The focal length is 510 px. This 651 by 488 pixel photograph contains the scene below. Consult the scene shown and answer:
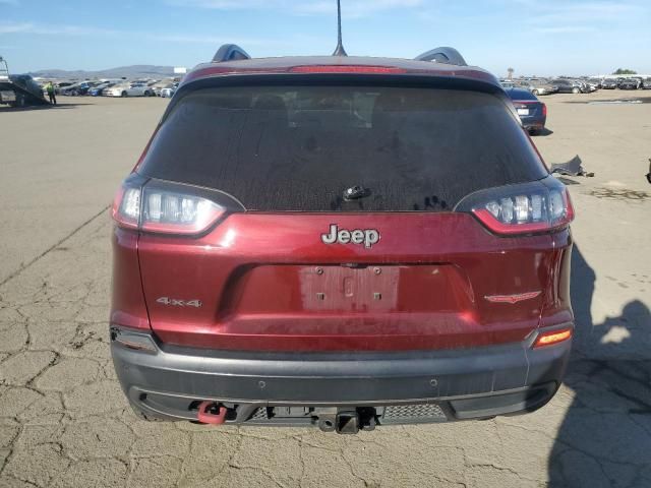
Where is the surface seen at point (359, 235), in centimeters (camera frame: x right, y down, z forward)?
(12, -3, 183)

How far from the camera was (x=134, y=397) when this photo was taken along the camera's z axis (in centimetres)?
210

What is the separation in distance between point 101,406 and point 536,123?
15.1m

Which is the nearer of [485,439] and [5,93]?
[485,439]

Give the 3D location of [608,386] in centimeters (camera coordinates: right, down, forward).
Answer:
(167, 84, 301)

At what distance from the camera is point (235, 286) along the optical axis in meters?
1.91

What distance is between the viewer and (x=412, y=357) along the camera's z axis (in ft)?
6.37

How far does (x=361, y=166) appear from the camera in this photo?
1941 millimetres

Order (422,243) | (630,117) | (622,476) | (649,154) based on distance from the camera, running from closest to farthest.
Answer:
1. (422,243)
2. (622,476)
3. (649,154)
4. (630,117)

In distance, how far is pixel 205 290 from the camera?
1901 mm

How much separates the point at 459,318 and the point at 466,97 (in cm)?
92

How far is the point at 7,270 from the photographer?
4.88 meters

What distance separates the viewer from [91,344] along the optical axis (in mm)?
3525

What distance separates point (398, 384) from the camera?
1.94 m

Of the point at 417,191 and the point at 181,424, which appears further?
the point at 181,424

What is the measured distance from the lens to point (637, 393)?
2941 millimetres

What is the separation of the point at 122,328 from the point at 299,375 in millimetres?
739

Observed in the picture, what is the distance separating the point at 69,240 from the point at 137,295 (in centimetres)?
442

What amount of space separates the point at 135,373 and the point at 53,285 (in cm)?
301

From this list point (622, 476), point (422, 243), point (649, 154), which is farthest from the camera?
point (649, 154)

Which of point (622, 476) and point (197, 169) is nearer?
point (197, 169)

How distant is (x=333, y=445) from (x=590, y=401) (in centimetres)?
149

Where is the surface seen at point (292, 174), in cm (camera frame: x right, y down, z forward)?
(-12, -26, 193)
